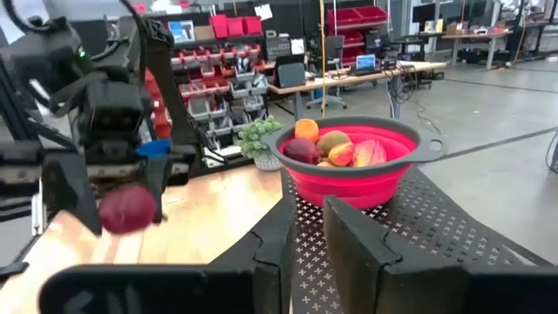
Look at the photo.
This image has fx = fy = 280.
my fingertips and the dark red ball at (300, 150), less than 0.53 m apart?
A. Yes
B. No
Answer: A.
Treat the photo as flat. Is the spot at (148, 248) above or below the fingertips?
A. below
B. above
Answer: A.
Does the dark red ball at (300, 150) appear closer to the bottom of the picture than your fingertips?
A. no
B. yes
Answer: A.
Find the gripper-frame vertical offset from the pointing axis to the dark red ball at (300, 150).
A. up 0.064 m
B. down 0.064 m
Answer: B.
